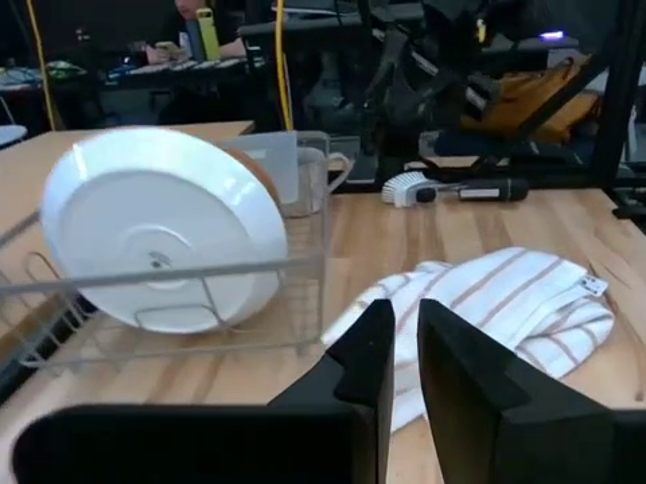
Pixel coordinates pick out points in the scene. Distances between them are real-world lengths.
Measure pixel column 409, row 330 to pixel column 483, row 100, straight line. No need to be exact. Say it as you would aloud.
twenty-eight centimetres
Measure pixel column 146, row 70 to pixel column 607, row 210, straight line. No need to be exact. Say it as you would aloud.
two hundred seven centimetres
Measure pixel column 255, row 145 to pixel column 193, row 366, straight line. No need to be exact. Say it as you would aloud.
thirty-two centimetres
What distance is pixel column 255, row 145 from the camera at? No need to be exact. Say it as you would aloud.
sixty-four centimetres
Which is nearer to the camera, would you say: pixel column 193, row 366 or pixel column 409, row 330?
pixel column 409, row 330
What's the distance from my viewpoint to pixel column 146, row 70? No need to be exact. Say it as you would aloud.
two hundred eleven centimetres
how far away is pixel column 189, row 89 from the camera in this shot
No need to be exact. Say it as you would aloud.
two hundred thirteen centimetres
